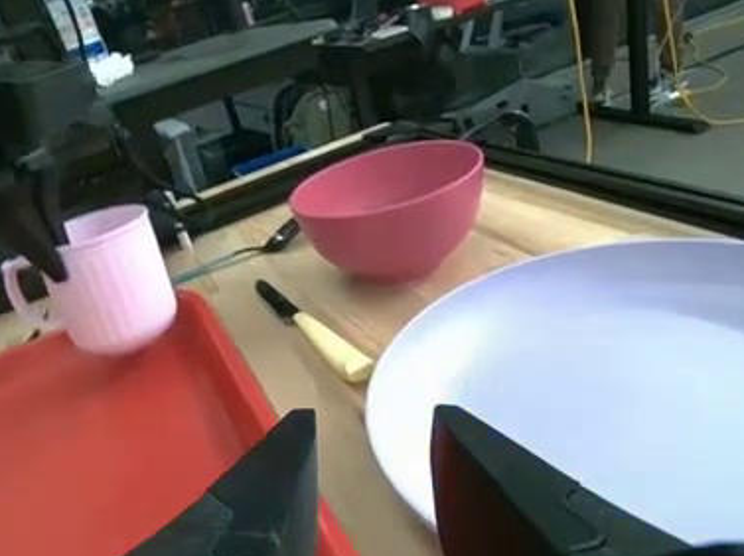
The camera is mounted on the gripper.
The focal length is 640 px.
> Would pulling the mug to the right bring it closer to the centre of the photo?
yes
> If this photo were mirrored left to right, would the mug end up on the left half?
no
